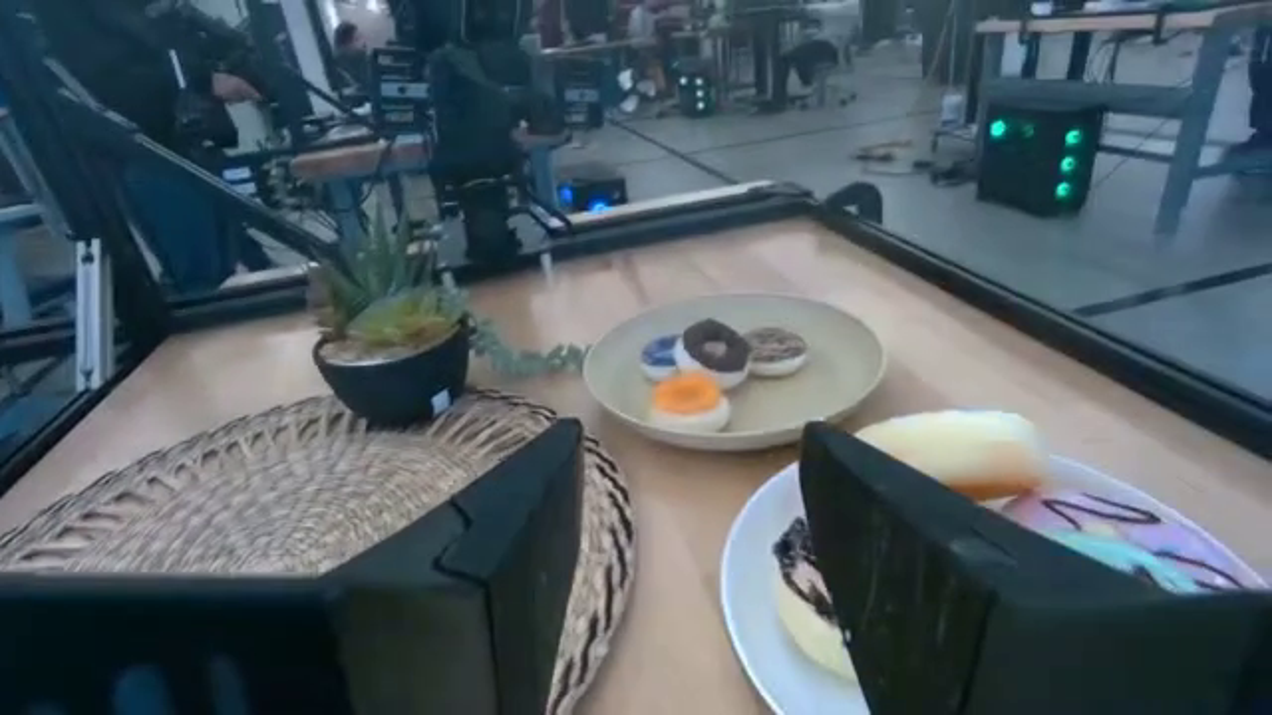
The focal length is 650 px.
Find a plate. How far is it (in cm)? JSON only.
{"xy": [780, 404], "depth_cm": 40.7}
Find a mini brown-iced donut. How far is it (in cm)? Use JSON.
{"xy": [712, 350], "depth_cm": 42.7}
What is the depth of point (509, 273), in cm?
70.8
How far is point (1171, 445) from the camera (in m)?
0.332
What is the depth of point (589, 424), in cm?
42.0
